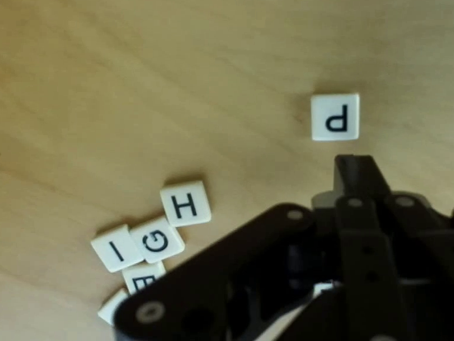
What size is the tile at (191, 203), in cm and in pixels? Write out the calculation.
Physical size ≈ 2.0 cm
Endpoints: (164, 208), (208, 200)
Apparent size = sqrt((208 - 164)^2 + (208 - 200)^2) = 45 px
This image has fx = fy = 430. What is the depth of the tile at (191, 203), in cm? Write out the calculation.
Depth = focal length * physical size / apparent size = 430 * 2.0 / 45 = 19.1 cm
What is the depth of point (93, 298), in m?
0.210
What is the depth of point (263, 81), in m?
0.172
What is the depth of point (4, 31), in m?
0.170
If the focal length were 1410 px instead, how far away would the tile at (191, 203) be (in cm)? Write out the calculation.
Depth = focal length * physical size / apparent size = 1410 * 2.0 / 45 = 62.7 cm
